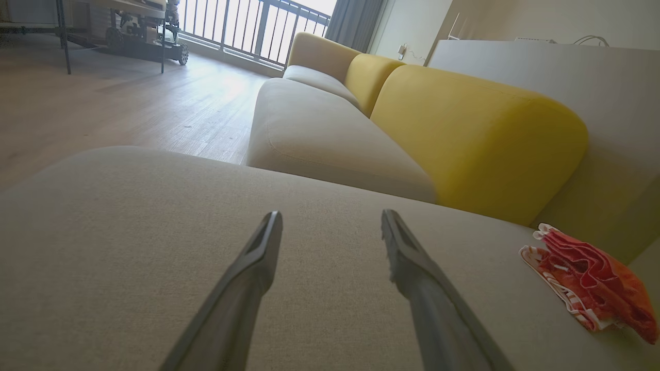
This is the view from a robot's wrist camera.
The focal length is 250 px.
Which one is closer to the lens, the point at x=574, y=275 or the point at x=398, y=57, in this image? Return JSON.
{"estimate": "point at x=574, y=275"}

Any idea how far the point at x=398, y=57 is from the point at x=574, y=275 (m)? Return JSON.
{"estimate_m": 2.095}

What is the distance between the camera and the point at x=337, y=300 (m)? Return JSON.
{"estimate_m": 0.241}

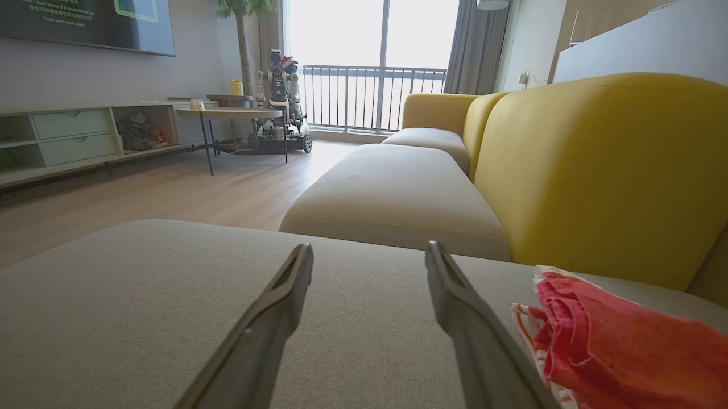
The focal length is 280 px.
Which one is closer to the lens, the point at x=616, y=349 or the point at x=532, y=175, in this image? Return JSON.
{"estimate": "point at x=616, y=349"}

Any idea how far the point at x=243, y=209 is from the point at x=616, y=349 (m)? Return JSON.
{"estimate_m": 1.500}

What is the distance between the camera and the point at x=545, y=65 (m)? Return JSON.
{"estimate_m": 1.479}

